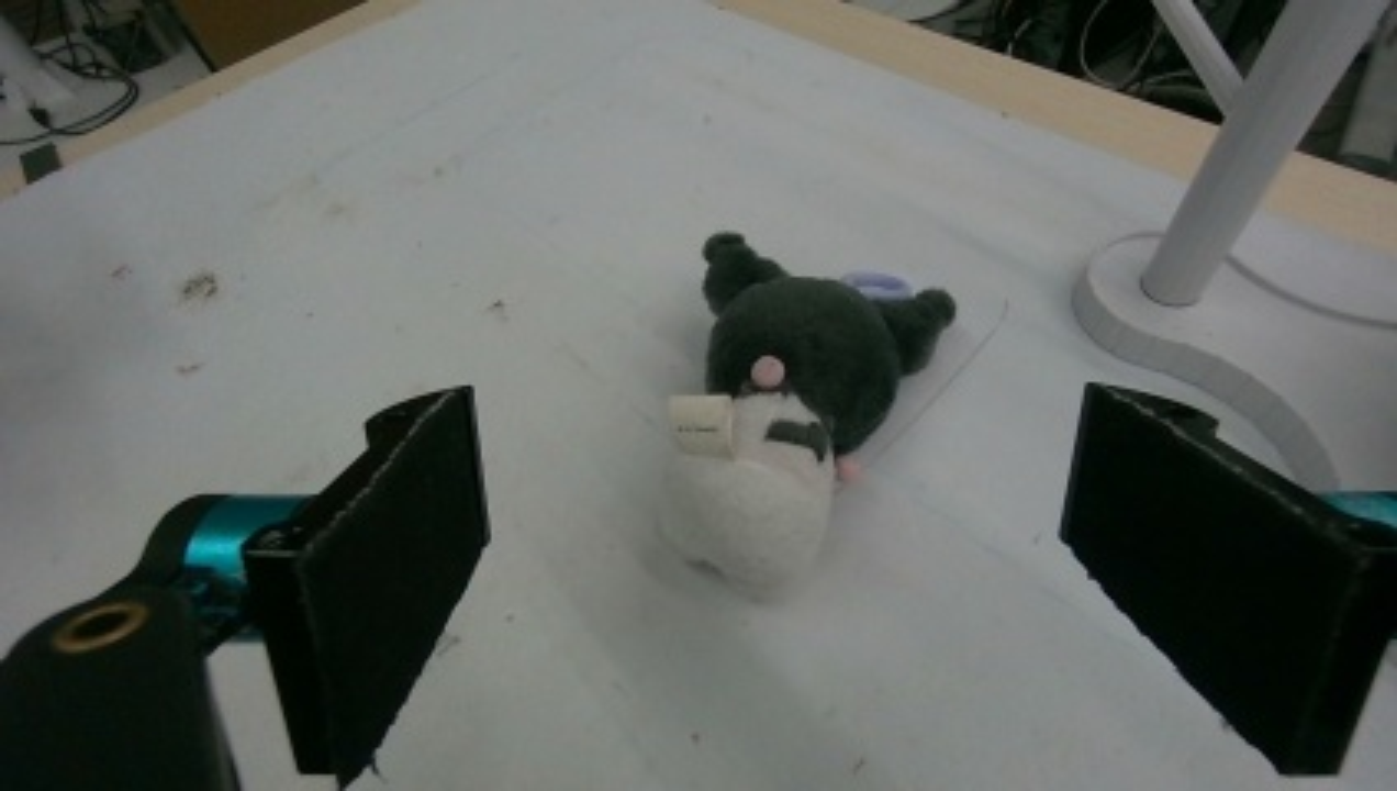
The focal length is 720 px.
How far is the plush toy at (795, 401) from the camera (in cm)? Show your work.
Real size ~ 9.6 cm
Edges: (745, 588), (828, 283)
Size in pixels = sqrt((828 - 745)**2 + (588 - 283)**2) = 316 px
Depth = focal length * real size / size in pixels = 720 * 9.6 / 316 = 21.9 cm
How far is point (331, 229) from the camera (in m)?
0.356
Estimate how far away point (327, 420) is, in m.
0.280
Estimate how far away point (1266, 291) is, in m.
0.255
